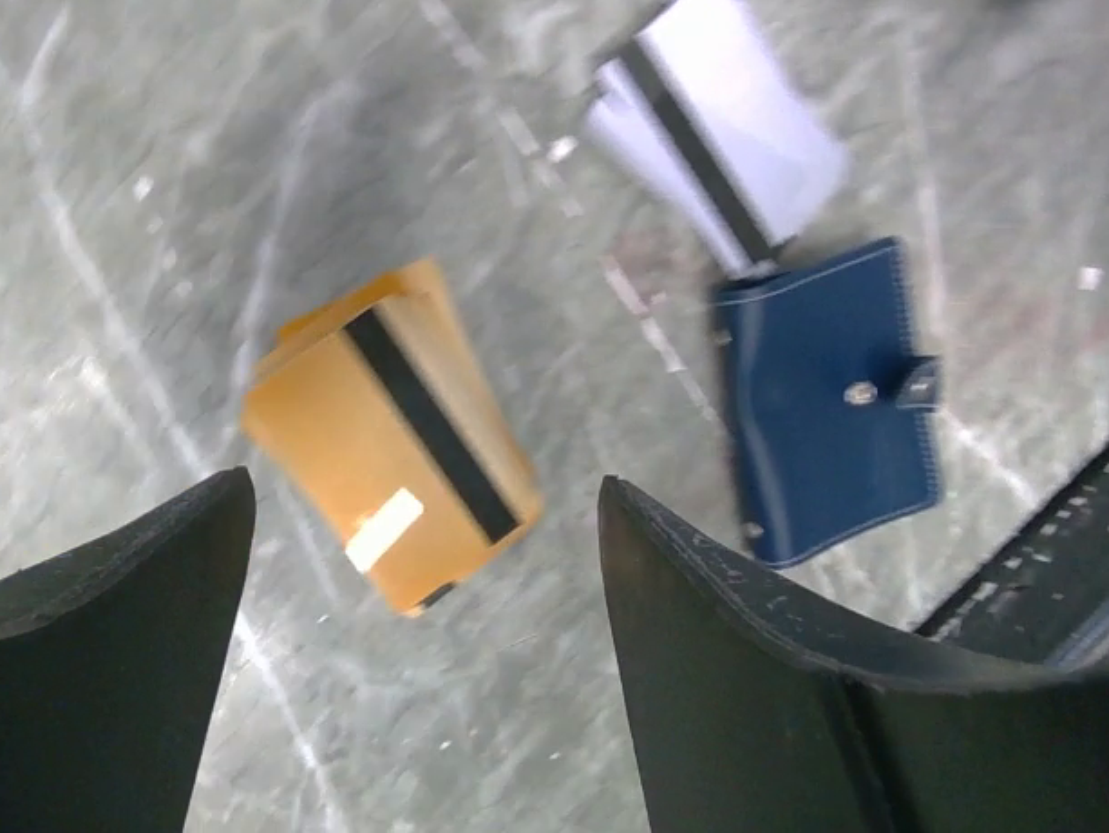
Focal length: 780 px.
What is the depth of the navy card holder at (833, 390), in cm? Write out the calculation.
True size ≈ 7.9 cm
Opposite edges: (734, 432), (940, 371)
Size in the image = √((940 − 734)² + (432 − 371)²) = 215 px
Depth = focal length × true size ÷ size in the image = 780 × 7.9 ÷ 215 = 28.7 cm
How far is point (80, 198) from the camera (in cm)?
21.5
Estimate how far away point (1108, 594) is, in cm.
35.9
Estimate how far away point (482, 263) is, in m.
0.250
